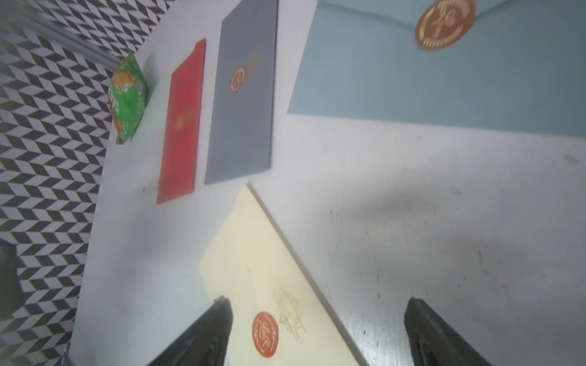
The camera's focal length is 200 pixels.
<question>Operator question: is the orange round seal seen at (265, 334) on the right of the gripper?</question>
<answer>No.</answer>
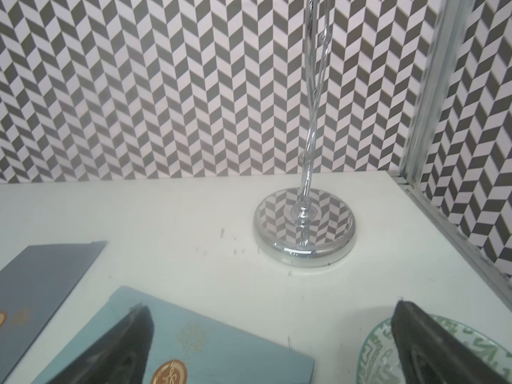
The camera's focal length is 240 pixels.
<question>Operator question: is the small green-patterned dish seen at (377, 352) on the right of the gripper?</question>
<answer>Yes.</answer>
